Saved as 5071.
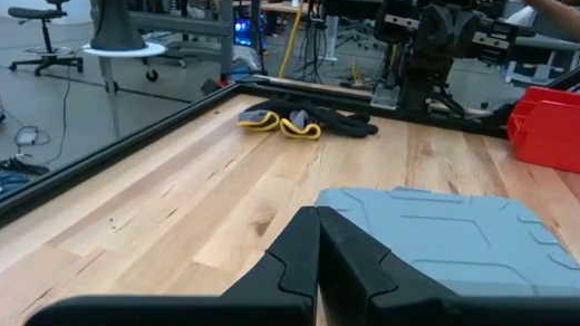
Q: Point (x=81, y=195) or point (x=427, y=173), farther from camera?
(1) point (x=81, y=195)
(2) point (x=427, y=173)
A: 2
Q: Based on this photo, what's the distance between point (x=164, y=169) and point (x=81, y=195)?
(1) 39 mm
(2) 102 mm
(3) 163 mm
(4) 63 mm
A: 2
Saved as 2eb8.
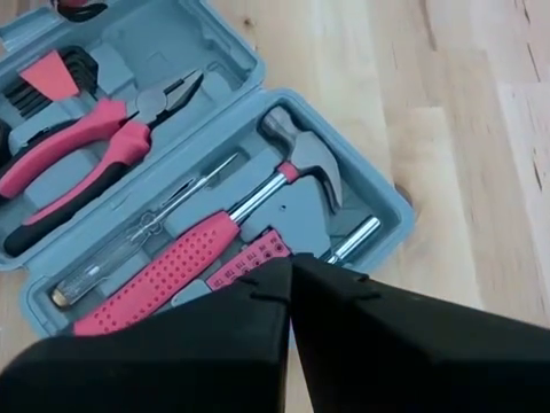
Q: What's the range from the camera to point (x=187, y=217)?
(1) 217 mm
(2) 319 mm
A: 1
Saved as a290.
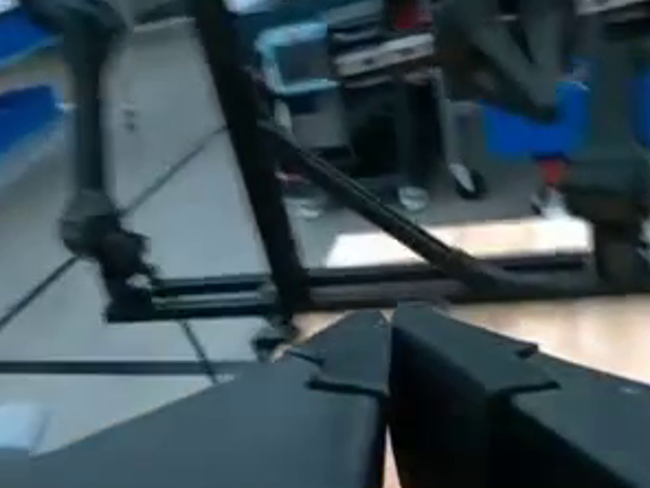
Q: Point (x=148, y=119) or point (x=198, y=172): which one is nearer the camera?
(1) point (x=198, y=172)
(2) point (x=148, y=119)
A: 1
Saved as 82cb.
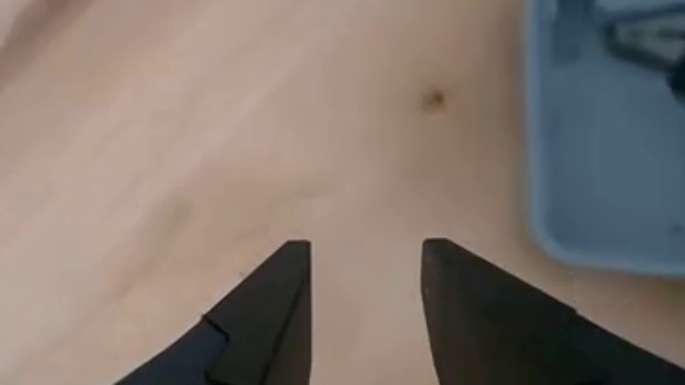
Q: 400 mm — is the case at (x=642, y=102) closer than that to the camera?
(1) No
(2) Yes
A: 2
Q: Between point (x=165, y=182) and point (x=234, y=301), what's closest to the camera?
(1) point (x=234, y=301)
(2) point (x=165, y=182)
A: 1
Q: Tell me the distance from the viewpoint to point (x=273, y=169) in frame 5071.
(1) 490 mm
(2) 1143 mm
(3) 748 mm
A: 1
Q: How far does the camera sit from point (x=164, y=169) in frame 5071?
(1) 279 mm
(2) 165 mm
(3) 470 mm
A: 3
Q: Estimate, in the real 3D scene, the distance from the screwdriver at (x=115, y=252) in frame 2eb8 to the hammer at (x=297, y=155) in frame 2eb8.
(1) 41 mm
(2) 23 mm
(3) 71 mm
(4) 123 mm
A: 4
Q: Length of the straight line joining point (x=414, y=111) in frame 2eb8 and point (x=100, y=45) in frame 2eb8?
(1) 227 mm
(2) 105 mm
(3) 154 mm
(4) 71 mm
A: 1
